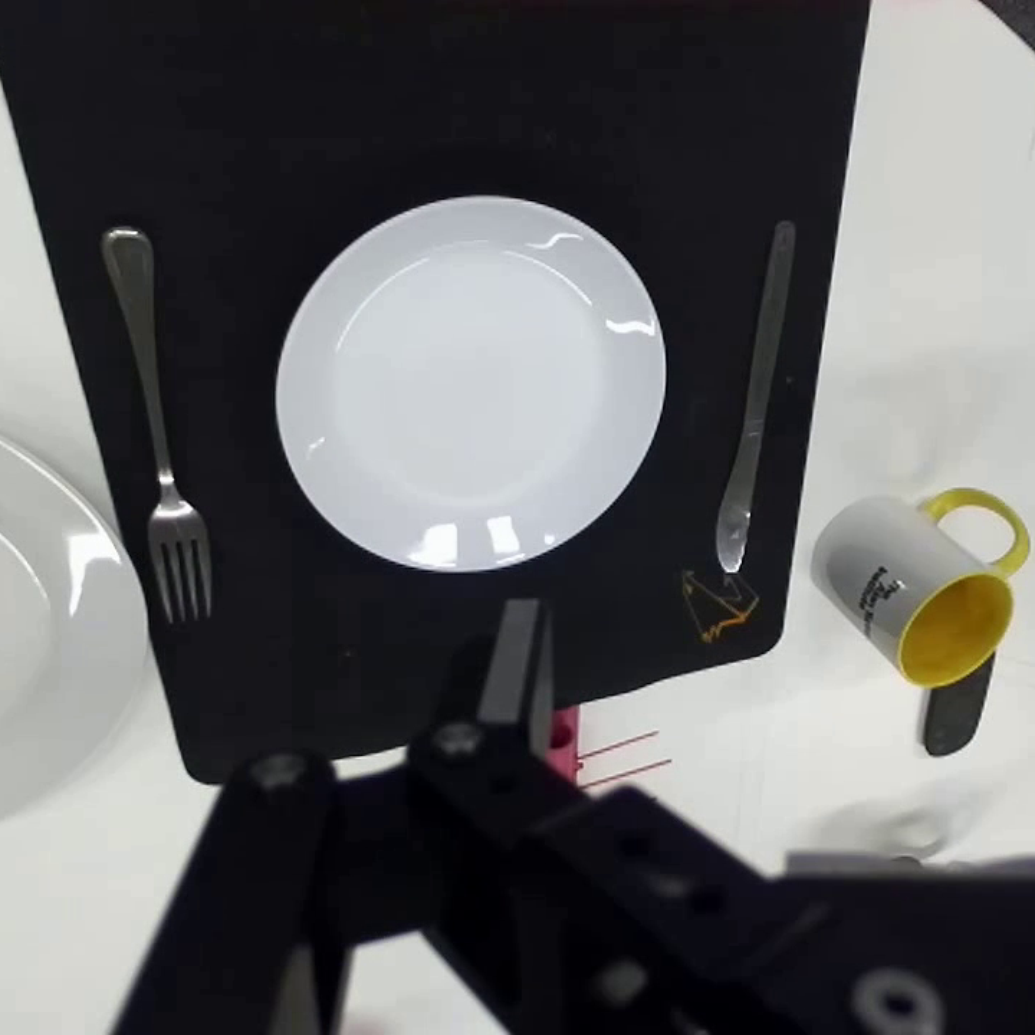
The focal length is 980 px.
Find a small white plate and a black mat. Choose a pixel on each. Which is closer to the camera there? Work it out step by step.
Small white plate: at (472, 380), depth ≈ 48.0 cm
Black mat: at (362, 85), depth ≈ 40.4 cm
Depths: 40.4 < 48.0
Closer: black mat
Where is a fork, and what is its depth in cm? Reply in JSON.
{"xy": [170, 526], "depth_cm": 46.1}
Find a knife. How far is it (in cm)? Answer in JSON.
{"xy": [764, 380], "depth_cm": 54.9}
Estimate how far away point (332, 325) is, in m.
0.437
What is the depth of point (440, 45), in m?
0.408
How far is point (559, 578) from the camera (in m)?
0.563
